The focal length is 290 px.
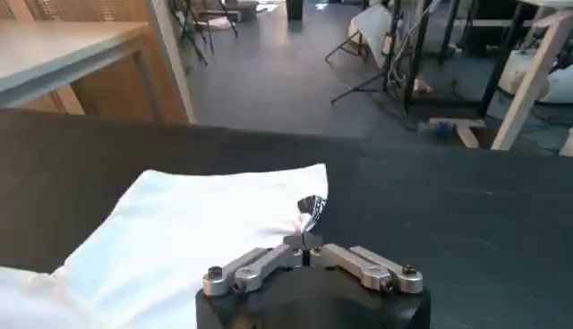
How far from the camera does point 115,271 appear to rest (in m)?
0.203

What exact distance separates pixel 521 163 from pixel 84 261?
1.263 ft

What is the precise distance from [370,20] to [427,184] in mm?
2919

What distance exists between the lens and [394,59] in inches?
72.74

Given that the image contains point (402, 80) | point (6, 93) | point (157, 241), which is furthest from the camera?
point (402, 80)

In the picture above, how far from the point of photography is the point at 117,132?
1.168 ft

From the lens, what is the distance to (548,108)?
201.6 cm

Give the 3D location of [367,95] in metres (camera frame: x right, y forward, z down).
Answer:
(0.613, 2.259, -0.568)

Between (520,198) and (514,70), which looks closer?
(520,198)

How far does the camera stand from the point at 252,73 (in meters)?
2.794

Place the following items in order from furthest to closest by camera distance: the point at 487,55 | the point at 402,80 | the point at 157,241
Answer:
the point at 487,55, the point at 402,80, the point at 157,241

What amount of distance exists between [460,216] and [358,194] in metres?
0.080

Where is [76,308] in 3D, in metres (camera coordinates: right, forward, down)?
(-0.135, 0.183, 0.089)

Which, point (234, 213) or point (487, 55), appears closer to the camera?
point (234, 213)

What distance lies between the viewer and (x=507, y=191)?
0.808 feet

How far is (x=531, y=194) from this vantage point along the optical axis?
24.3 cm

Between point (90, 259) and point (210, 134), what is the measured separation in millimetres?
176

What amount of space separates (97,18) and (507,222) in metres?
1.396

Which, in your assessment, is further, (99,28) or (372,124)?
(372,124)

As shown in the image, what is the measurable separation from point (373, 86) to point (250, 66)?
50.47 inches

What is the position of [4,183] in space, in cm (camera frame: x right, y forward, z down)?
(-28.3, 28.7, 1.5)

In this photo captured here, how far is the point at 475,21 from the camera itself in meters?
3.047

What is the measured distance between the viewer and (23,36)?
79.1 cm
